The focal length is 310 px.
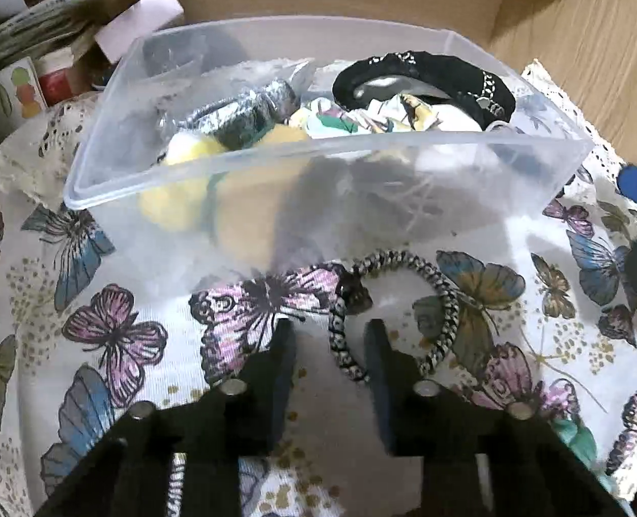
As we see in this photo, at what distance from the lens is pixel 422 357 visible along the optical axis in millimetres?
121

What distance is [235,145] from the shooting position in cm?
13.6

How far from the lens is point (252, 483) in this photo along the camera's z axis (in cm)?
8.9

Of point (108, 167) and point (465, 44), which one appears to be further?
point (465, 44)

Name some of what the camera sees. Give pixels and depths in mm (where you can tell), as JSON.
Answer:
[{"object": "yellow plush toy", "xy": [189, 177], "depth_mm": 76}, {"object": "black-and-white hair tie", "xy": [398, 314]}, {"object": "clear plastic box", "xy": [321, 166]}]

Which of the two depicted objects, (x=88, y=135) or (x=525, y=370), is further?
(x=525, y=370)

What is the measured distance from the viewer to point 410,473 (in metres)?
0.10

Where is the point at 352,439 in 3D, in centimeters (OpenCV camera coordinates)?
(1.2, 6.8, 10.2)

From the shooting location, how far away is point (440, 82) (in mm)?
144

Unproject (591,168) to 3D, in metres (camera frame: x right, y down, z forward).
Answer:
(0.327, -0.106, 0.254)

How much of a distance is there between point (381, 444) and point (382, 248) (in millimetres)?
92

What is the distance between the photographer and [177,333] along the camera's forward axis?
0.387ft

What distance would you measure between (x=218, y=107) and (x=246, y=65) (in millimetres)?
92

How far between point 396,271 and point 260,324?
69 millimetres

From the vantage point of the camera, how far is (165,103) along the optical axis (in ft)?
0.64

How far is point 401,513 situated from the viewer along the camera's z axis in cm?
8.5

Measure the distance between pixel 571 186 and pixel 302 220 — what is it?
0.28m

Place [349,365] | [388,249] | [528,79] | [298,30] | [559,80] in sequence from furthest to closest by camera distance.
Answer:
[528,79] > [559,80] > [298,30] > [388,249] > [349,365]
